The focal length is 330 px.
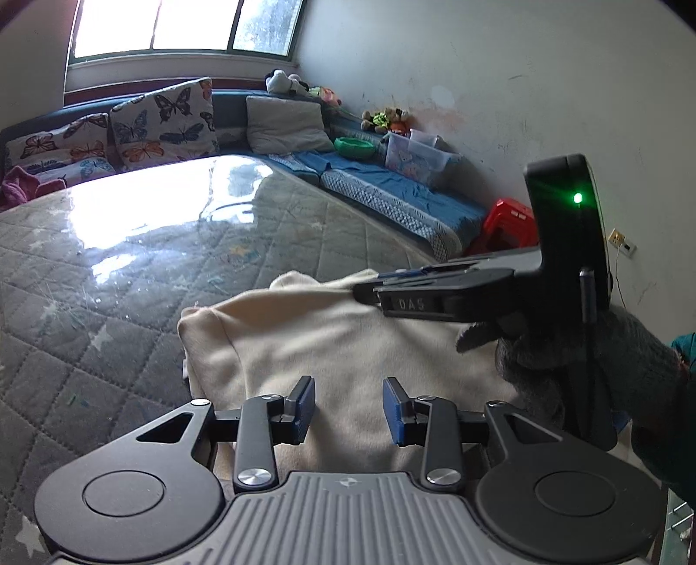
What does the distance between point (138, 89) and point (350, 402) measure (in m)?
2.32

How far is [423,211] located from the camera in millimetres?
1449

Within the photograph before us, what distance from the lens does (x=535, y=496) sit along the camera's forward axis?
49 mm

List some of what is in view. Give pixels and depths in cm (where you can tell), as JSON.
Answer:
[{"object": "counter", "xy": [131, 261], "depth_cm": 25.6}, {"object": "cream-coloured fleece garment", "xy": [331, 343], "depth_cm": 21.0}, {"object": "grey knitted glove", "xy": [609, 361]}]

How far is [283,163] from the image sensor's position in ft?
5.29

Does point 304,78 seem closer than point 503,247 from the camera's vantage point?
No

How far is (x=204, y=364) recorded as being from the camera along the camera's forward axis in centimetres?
16.8

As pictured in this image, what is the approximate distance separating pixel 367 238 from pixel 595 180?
1.73 meters

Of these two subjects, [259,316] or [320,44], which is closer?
[259,316]

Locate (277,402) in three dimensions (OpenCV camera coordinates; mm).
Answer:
(-24, 32, 103)

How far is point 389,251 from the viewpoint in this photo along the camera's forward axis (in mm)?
383

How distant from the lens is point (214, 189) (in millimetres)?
418

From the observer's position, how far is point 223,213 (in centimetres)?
36.5

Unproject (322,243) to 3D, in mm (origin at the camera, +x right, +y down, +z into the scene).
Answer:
(-32, -71, 360)

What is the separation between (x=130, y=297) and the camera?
0.22 m

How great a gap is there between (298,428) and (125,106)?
183.5 centimetres

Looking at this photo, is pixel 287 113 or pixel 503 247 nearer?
pixel 503 247

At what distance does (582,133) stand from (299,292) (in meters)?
1.92
